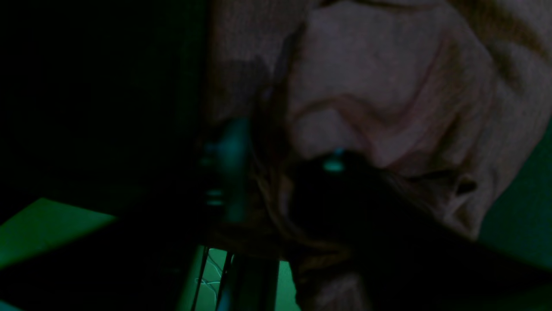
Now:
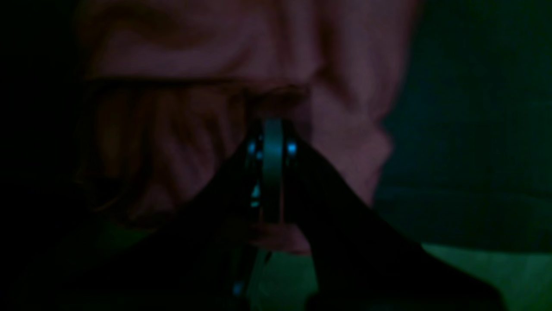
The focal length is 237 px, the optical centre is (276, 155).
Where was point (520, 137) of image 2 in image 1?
[536, 232]
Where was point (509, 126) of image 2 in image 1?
[532, 224]
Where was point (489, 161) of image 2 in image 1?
[508, 246]
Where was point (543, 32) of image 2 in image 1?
out of view
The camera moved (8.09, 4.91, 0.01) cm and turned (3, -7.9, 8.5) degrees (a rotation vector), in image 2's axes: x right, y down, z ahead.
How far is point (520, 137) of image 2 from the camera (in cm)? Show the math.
Match in image 1: (536, 232)
Lens distortion: too large to triangulate
Estimated depth ≈ 15.2 cm
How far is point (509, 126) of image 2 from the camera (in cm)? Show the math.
Match in image 1: (532, 224)
Lens distortion: too large to triangulate
Estimated depth ≈ 15.0 cm
